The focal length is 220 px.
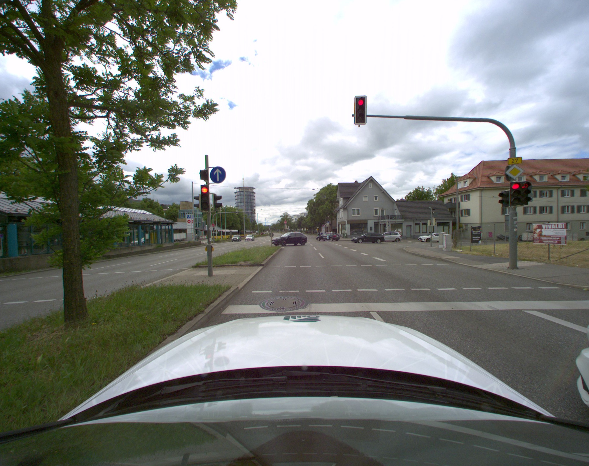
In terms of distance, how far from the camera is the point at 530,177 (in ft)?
133

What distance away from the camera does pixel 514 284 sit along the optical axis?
6.22 meters

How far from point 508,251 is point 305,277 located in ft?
39.7

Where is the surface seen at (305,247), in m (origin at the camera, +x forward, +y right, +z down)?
(21.63, 0.72, 1.54)

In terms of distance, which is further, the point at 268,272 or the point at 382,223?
the point at 382,223

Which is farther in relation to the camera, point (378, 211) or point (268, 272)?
point (378, 211)

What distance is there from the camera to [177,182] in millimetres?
3897

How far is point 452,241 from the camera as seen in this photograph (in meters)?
14.8

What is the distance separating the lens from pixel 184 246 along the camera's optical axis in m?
29.1

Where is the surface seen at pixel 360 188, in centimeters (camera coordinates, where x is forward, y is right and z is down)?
(4302, 1204, -822)

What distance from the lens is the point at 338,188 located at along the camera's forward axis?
1954 inches

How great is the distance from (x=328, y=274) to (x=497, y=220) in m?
46.8

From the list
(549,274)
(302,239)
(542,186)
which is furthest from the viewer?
(542,186)

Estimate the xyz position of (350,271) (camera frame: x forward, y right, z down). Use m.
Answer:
(8.60, 2.01, 1.51)

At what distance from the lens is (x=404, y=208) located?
41336 millimetres

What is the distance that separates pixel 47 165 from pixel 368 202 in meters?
44.3

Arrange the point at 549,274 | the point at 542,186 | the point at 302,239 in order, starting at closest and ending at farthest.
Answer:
the point at 549,274 → the point at 302,239 → the point at 542,186

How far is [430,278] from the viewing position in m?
7.09

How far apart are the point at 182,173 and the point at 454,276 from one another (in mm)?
8363

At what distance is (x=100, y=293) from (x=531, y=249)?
1968 cm

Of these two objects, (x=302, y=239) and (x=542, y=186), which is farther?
(x=542, y=186)

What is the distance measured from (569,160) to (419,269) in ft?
203

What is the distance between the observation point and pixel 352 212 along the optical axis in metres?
43.7
